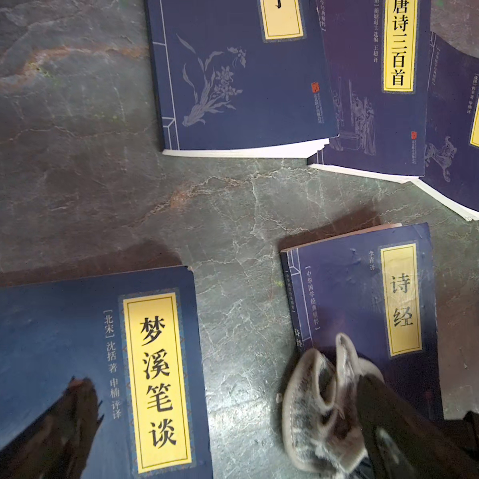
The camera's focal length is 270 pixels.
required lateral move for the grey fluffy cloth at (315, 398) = right
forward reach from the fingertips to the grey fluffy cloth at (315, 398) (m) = 0.06
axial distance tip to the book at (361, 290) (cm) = 13
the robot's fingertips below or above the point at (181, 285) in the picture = below
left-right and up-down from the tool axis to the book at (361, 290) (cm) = right 12; down 6
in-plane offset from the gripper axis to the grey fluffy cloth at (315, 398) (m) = right 0.06; down 0.10
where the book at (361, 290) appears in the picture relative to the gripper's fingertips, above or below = above
